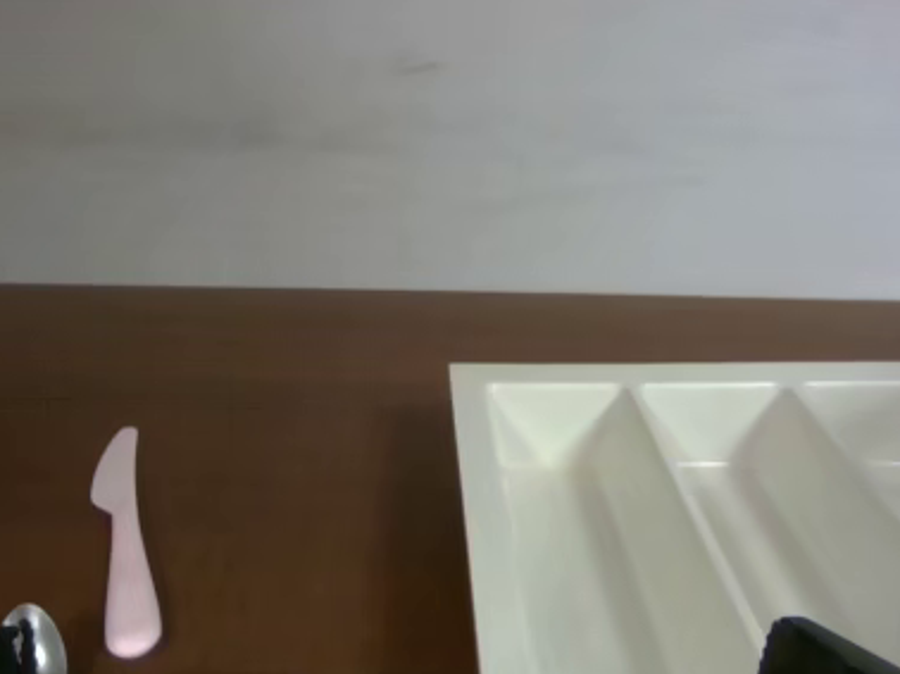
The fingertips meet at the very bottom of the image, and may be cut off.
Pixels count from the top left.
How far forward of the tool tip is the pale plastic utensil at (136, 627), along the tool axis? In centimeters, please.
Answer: 16.4 centimeters ahead.
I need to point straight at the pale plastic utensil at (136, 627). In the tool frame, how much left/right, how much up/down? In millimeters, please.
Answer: Move the gripper 105 millimeters to the left and 147 millimeters down.
